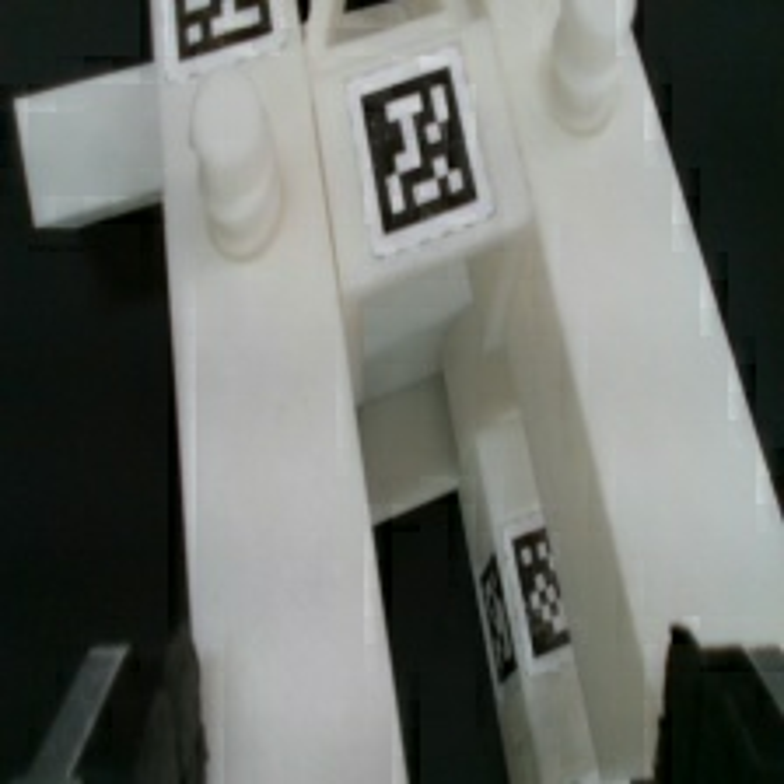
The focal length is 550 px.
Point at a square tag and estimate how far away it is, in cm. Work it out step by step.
Position in the image: (421, 173)
Edges: (361, 162), (478, 140)
Size in the image = √((478 - 361)² + (162 - 140)²) = 119 px
True size ≈ 2.9 cm
Distance = focal length × true size / size in the image = 550 × 2.9 / 119 = 13.4 cm
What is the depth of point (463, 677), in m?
0.226
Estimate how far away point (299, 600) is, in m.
0.109
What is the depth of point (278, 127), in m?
0.131
